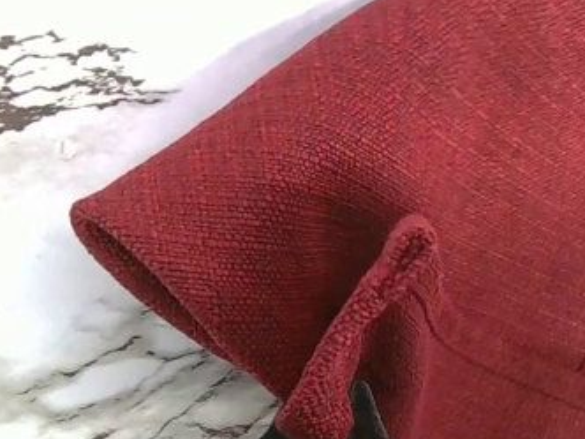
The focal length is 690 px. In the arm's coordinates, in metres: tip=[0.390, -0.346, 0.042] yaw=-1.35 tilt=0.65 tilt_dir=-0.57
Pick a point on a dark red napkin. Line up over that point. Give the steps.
Dark red napkin: at (584, 196)
Where the gripper would land: (298, 360)
Error right in the image ≈ 0.080 m
Error up in the image ≈ 0.031 m
Image right, in the arm's axes = (cos(yaw), sin(yaw)) = (cos(-1.35), sin(-1.35)) = (0.219, -0.976)
Image up, in the arm's axes = (-sin(yaw), cos(yaw)) = (0.976, 0.219)
Move = error right × image right + error up × image up = 0.080 × (0.219, -0.976) + 0.031 × (0.976, 0.219) = (0.048, -0.071) m
Target = tip + move = (0.390, -0.346) + (0.048, -0.071) = (0.438, -0.417) m
Distance to move = √(0.048² + (-0.071)²) = 0.086 m
Already lined up (within 0.02 m)? 0.086 ≥ 0.02, so no
